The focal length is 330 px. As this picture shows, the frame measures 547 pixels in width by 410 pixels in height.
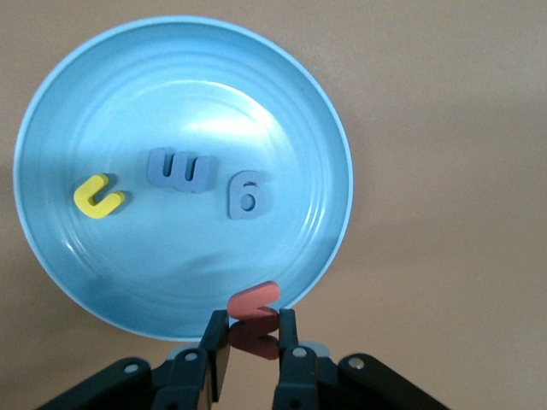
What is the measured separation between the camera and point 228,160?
0.22 meters

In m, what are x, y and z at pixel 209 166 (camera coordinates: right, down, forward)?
(-0.043, -0.026, 0.215)

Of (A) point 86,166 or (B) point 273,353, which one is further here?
(A) point 86,166

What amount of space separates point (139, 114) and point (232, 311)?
0.13m

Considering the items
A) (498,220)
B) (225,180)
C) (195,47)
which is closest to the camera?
(195,47)

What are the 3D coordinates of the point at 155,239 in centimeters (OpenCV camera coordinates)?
(-8.0, 2.2, 21.9)

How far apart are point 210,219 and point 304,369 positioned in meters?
0.13

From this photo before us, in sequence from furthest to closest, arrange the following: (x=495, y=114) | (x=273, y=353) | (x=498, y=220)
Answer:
(x=498, y=220)
(x=495, y=114)
(x=273, y=353)

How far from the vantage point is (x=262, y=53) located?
0.19 meters

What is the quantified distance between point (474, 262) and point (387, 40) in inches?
7.45

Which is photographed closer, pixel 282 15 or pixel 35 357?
pixel 282 15

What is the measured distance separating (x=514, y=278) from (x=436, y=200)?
0.11 metres

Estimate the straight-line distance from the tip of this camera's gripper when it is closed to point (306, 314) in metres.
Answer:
0.10

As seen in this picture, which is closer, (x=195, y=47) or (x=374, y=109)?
(x=195, y=47)

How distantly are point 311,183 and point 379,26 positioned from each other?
0.11m

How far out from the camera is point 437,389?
0.973 feet

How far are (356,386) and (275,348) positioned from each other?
5.7 centimetres

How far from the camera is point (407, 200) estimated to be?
0.25 metres

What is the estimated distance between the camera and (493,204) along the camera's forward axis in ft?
0.86

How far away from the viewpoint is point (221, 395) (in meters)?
0.26

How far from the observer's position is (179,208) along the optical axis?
21.8cm

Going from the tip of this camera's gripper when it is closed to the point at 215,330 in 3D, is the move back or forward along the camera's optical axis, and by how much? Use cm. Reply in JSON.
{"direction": "back", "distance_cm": 2.6}

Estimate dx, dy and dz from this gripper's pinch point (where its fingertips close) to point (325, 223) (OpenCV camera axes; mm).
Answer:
(45, -48, 62)

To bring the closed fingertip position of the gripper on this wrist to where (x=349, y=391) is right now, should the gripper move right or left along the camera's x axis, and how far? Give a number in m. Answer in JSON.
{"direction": "right", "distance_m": 0.034}

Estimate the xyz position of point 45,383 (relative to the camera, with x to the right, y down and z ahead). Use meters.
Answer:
(-0.163, 0.127, 0.233)

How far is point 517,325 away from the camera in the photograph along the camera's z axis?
29.5cm

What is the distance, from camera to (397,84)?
0.23 metres
